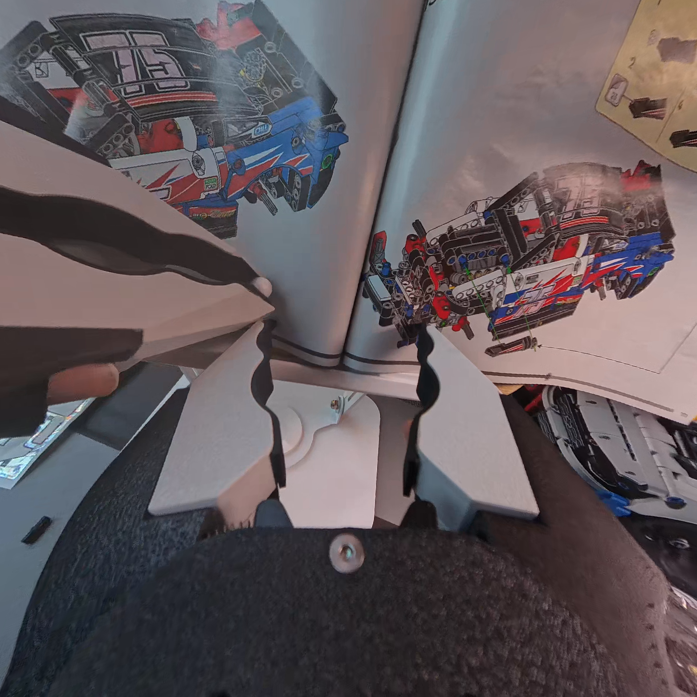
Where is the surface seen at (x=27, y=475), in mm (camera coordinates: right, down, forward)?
(-248, 98, 226)

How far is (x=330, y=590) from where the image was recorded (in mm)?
45

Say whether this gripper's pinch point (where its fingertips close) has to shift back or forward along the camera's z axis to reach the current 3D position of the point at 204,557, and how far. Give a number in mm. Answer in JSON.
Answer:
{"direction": "back", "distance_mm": 104}

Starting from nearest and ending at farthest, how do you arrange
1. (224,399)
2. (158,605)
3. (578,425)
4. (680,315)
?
(158,605), (224,399), (680,315), (578,425)

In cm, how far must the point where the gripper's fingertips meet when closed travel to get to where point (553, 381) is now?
12.7

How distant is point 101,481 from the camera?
0.065 m

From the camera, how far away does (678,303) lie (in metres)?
0.161

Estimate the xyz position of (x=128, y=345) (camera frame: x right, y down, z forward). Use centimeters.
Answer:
(-5.8, -0.1, 7.7)

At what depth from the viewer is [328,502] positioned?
262 millimetres

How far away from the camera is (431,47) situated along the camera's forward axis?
112mm

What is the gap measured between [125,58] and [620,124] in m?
0.206

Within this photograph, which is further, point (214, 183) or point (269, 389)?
point (214, 183)

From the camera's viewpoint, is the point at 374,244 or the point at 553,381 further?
the point at 553,381

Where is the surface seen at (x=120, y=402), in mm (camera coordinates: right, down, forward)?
(-223, 53, 286)

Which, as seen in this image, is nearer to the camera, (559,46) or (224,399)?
(224,399)

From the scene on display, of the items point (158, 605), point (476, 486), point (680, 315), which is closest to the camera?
point (158, 605)

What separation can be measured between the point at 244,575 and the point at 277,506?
0.013 meters

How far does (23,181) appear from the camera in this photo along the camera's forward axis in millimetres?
75

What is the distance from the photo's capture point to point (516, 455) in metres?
0.071

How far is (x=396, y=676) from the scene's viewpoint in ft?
0.124

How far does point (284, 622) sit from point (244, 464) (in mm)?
32

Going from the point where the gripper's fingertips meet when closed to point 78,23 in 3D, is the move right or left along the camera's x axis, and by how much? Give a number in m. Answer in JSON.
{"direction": "left", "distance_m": 0.102}

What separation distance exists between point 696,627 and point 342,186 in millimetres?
439

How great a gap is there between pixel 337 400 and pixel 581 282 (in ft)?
0.799

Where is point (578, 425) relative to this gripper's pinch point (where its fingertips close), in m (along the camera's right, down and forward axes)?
(0.203, 0.083, 0.106)

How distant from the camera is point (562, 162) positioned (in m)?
0.131
